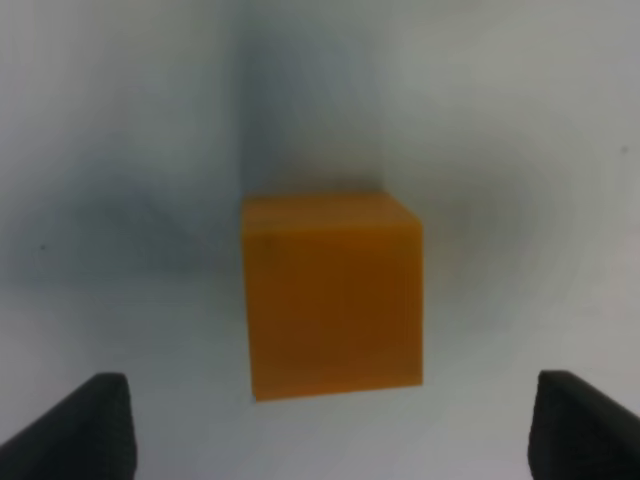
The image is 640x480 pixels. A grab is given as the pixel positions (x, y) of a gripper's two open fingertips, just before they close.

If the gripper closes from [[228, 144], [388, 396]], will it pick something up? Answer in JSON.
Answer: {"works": true}

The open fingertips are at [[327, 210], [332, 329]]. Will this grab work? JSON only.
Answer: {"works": false, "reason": "too_narrow"}

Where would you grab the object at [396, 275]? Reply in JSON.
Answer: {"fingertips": [[208, 281], [444, 266]]}

